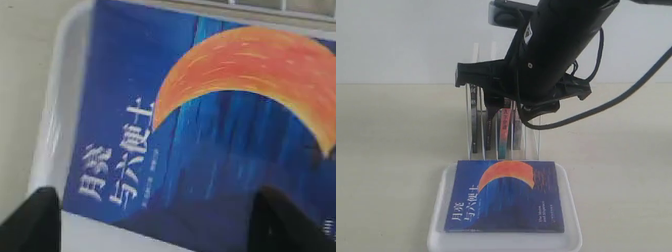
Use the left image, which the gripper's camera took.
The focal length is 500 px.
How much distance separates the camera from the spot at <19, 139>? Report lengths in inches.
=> 14.5 in.
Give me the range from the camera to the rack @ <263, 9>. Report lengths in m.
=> It's about 0.325 m away.
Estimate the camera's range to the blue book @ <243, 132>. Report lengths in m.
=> Roughly 0.320 m.
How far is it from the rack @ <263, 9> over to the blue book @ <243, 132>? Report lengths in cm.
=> Around 8.1 cm.
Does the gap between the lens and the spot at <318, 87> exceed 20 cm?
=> yes
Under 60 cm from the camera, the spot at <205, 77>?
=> yes
